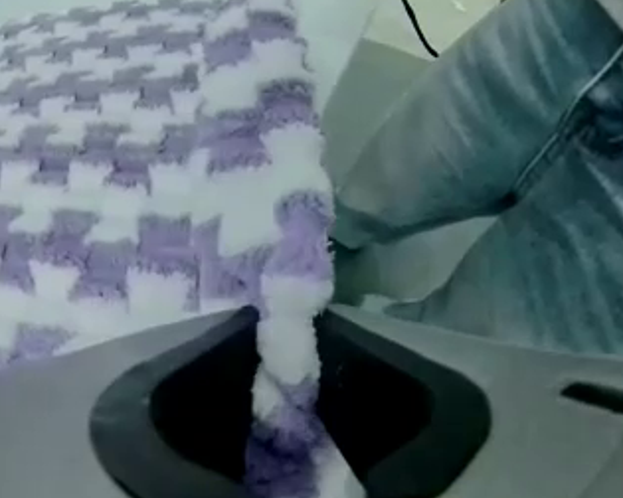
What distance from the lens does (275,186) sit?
0.377 feet

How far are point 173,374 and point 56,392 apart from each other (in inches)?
1.03

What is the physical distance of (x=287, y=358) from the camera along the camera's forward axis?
10.2 centimetres

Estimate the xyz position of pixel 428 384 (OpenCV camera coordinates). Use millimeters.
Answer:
(27, 32, 69)

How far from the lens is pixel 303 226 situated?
113mm

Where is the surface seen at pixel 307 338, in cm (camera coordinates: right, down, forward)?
(-0.1, 3.1, 10.4)

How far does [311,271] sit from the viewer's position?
10.9cm

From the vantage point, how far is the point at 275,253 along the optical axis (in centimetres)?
11.0

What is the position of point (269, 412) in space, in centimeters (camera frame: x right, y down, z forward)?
(-1.2, 5.4, 9.8)

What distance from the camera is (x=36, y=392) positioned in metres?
0.048

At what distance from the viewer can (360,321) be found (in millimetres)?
97

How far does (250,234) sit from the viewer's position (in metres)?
0.113

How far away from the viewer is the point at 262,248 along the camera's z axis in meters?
0.112
